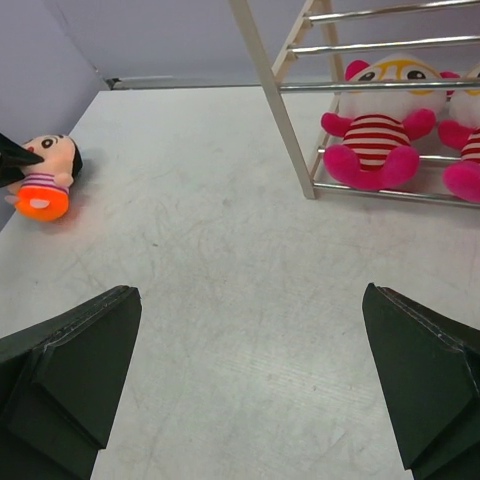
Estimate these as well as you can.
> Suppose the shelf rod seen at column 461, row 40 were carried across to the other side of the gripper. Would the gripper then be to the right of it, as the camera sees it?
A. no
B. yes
B. yes
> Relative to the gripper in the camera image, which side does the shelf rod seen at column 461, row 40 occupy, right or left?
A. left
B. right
B. right
